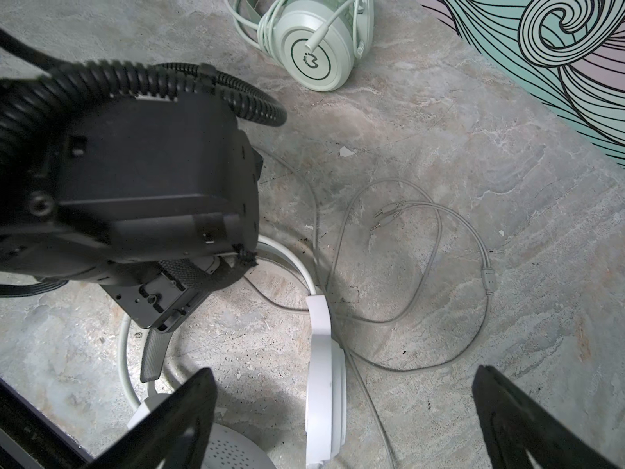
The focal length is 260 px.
the spot at [149, 447] camera range (cm) = 6.8
camera range to the spot at [211, 17] (cm) = 39.5
est. distance the spot at [211, 17] to the spot at [263, 186] (cm) = 25.5
estimated depth of the spot at [459, 255] (cm) = 33.5
depth reading for the spot at [302, 274] (cm) = 29.8
the spot at [205, 412] depth from viewpoint (cm) = 9.2
depth at the spot at [136, 218] (cm) = 11.5
the spot at [205, 412] → the spot at [149, 447] length (cm) = 2.5
